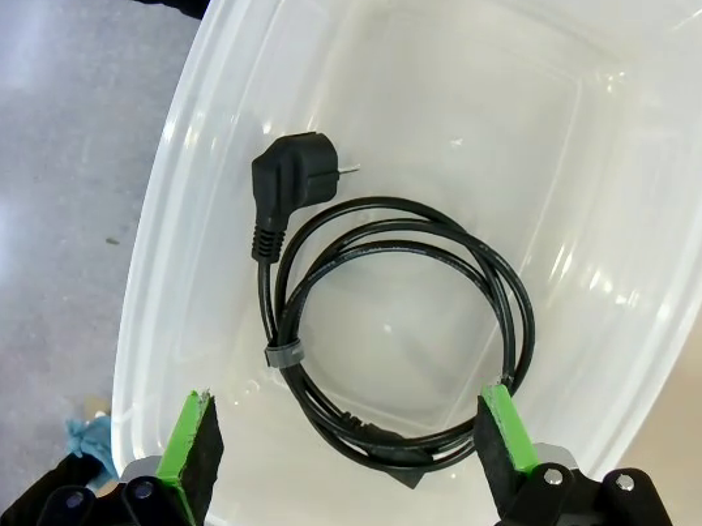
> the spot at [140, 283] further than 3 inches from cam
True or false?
true
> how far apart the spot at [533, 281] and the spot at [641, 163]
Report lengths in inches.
3.6
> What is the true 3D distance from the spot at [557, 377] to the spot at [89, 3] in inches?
62.3
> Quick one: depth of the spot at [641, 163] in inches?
8.0
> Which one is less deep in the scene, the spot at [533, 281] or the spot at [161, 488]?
spot at [161, 488]
